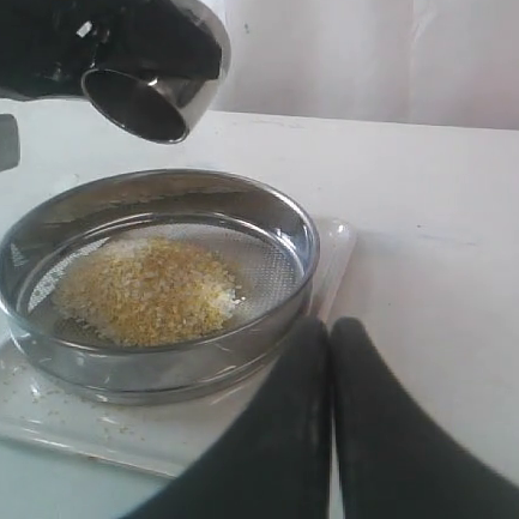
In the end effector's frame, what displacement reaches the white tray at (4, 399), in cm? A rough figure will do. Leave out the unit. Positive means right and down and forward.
(-18, 15, 18)

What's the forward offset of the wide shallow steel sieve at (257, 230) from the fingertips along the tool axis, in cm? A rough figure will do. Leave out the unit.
33

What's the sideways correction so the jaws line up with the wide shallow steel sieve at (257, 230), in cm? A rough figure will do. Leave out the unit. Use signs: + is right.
-5

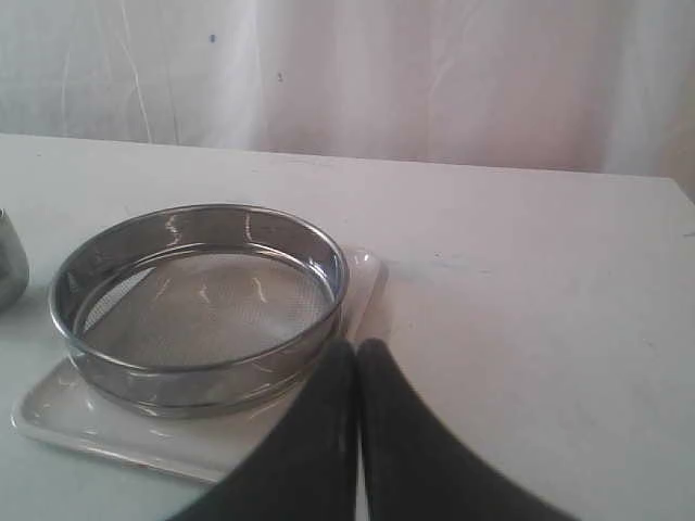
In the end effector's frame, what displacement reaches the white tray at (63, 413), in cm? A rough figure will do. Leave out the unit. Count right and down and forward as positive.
(-18, 15, 18)

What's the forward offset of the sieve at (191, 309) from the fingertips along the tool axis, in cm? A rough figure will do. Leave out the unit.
27

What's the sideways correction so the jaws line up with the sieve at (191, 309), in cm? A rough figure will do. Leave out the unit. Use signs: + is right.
-12

